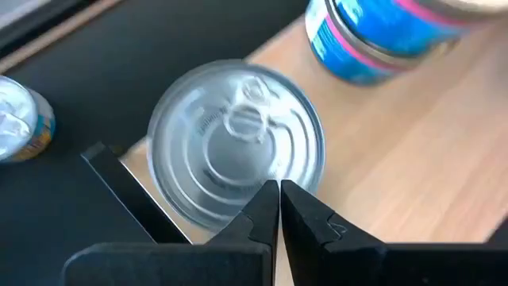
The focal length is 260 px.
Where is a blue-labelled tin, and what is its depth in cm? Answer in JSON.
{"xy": [395, 24], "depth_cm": 11.6}
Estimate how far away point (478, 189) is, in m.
0.178
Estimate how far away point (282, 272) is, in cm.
14.8
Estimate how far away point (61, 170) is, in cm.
27.5
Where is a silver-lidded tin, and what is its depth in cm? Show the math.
Location: (235, 130)
Edges: (150, 171), (312, 108)
Size in pixels = sqrt((312 - 150)^2 + (171 - 108)^2) = 174 px
Actual size: about 8.6 cm
Depth = focal length * actual size / size in pixels = 260 * 8.6 / 174 = 12.9 cm
